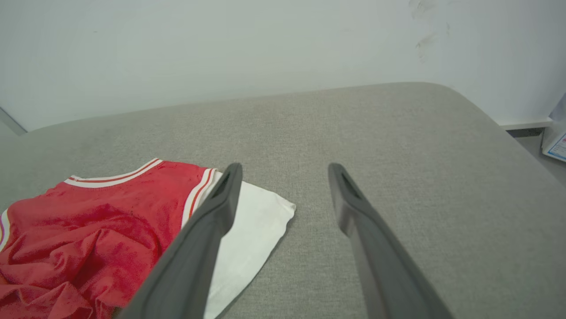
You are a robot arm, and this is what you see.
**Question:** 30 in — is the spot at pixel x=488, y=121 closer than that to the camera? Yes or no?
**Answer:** Yes.

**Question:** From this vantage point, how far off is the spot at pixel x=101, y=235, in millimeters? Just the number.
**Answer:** 221

